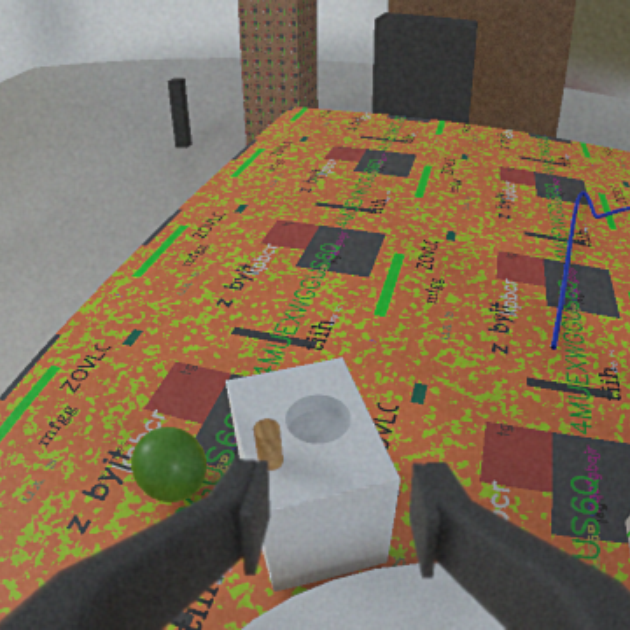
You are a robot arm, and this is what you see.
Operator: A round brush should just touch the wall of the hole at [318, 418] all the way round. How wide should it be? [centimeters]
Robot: 3.0
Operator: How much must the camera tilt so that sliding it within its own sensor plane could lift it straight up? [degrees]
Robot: 38
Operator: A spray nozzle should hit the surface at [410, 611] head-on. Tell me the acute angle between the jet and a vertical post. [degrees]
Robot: 27
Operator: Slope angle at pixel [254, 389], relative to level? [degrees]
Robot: 0
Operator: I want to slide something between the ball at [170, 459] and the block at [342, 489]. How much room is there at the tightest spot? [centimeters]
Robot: 1.9
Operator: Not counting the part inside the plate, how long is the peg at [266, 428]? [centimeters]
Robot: 2.1
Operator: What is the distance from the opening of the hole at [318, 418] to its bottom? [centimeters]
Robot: 1.1
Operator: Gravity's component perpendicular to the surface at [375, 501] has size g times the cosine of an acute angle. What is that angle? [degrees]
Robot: 90
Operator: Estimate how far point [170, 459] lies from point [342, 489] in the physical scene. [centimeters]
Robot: 10.5
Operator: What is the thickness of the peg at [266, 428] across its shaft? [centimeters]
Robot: 1.1
